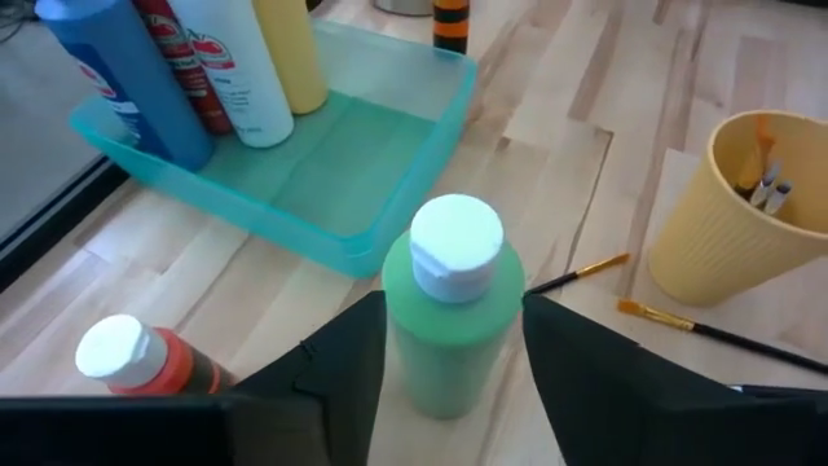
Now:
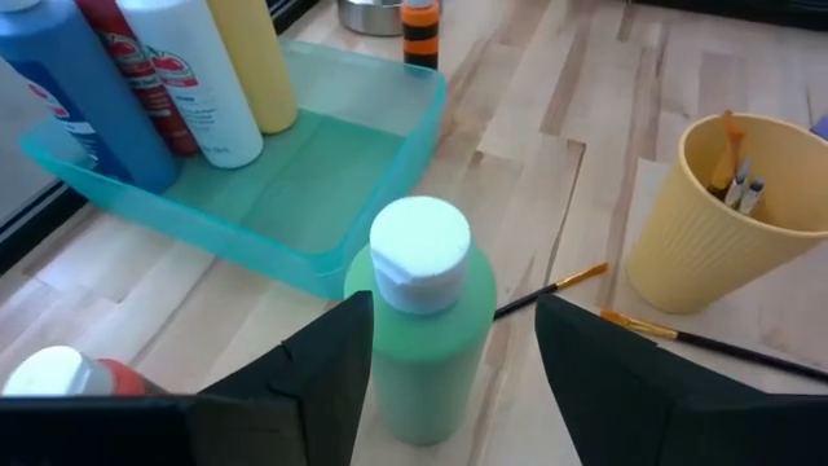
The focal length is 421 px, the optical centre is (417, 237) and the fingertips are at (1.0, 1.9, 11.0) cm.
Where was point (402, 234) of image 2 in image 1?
[441, 230]
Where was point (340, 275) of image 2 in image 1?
[371, 258]
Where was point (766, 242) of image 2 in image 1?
[788, 243]
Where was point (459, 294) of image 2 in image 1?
[489, 286]
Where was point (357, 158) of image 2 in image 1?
[385, 141]
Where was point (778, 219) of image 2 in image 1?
[803, 219]
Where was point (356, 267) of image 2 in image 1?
[392, 256]
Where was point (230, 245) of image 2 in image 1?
[263, 223]
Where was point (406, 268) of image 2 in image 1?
[443, 263]
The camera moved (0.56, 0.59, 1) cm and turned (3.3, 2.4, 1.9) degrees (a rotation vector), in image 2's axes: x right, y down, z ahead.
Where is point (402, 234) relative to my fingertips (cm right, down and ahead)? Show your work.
In image 1: (441, 230)
Lens distortion: small
Without the rotation = (441, 230) rotated by (-3.3, -2.4, -1.9) degrees = (424, 254)
Shift in x = 424 - 402 = 22 px
Pixels from centre = 424 - 417 = 7 px
Depth = (focal length · move right - pixels from centre · move ahead) / shift = (421 · 0.56 - 7 · 1) / 22 = (235.76 - 7) / 22 = 228.76 / 22 = 10.4 cm
Right of the camera = (x - centre x) · depth / focal length = (402 - 417) · 10.4 / 421 = -0.4 cm
Down from the camera = (y - centre y) · depth / focal length = (234 - 237) · 10.4 / 421 = -0.1 cm
From the fingertips = (right, down, depth) - fingertips = (-0.4, -0.1, 10.4) - (1.0, 1.9, 11.0) = (-1.4, -2.0, -0.6) cm
Between the fingers? no
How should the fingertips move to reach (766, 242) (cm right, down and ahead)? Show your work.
In image 1: (788, 243)
Lens distortion: small
Without the rotation = (788, 243) rotated by (-3.3, -2.4, -1.9) degrees = (759, 255)
Shift in y = 255 - 242 = 13 px
Pixels from centre = 255 - 237 = 18 px
Depth = (focal length · move down - pixels from centre · move ahead) / shift = (421 · 0.59 - 18 · 1) / 13 = (248.39 - 18) / 13 = 230.39 / 13 = 17.7 cm
Right of the camera ≈ 14.9 cm
Down from the camera ≈ 0.2 cm
From the fingertips = (right, down, depth) - fingertips = (14.9, 0.2, 17.7) - (1.0, 1.9, 11.0) = (13.9, -1.7, 6.7) cm
Between the fingers? no
